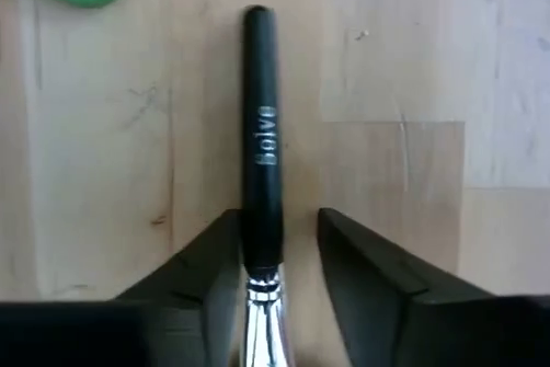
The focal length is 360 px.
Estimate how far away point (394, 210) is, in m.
0.105
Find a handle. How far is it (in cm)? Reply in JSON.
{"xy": [262, 207], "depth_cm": 9.5}
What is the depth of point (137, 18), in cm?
10.3
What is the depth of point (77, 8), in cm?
10.3
